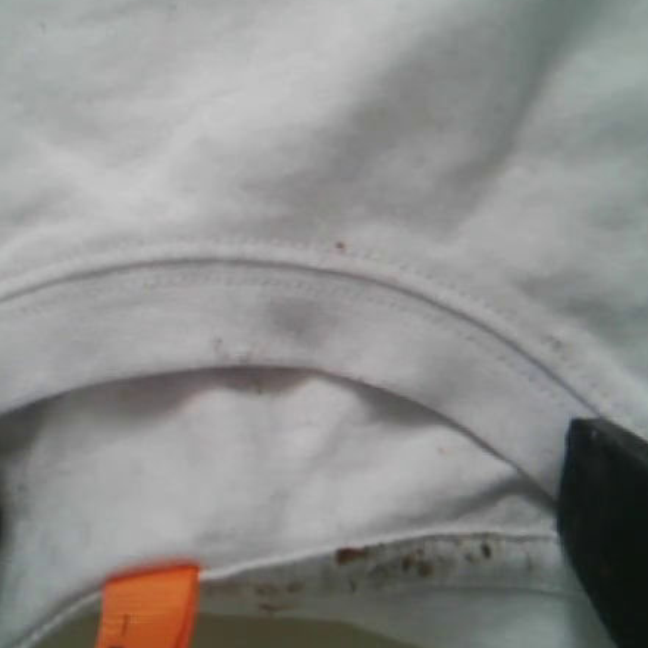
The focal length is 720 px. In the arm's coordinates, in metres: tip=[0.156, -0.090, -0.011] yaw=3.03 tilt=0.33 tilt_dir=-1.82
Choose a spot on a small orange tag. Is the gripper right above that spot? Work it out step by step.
Small orange tag: pixel (150, 616)
Going straight down, the gripper lands at: (277, 478)
Error right in the image: about -0.019 m
Error up in the image: about -0.015 m
Image right, in the arm's axes = (cos(yaw), sin(yaw)) = (cos(3.03), sin(3.03)) = (-0.994, 0.111)
Image up, in the arm's axes = (-sin(yaw), cos(yaw)) = (-0.111, -0.994)
Move = error right * image right + error up * image up = -0.019 * (-0.994, 0.111) + (-0.015) * (-0.111, -0.994) = (0.021, 0.013) m
New position = tip + move = (0.156, -0.090) + (0.021, 0.013) = (0.177, -0.077) m
Length of the move = sqrt(0.021^2 + 0.013^2) = 0.025 m
Lined up (within 0.02 m)? 0.025 >= 0.02, so no
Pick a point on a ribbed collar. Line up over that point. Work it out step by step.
Ribbed collar: pixel (243, 312)
Going straight down, the gripper lands at: (277, 478)
Error right in the image: about -0.006 m
Error up in the image: about 0.027 m
Image right, in the arm's axes = (cos(yaw), sin(yaw)) = (cos(3.03), sin(3.03)) = (-0.994, 0.111)
Image up, in the arm's axes = (-sin(yaw), cos(yaw)) = (-0.111, -0.994)
Move = error right * image right + error up * image up = -0.006 * (-0.994, 0.111) + 0.027 * (-0.111, -0.994) = (0.003, -0.028) m
New position = tip + move = (0.156, -0.090) + (0.003, -0.028) = (0.159, -0.118) m
Length of the move = sqrt(0.003^2 + (-0.028)^2) = 0.028 m
Lined up before the move (within 0.02 m)? 0.028 >= 0.02, so no
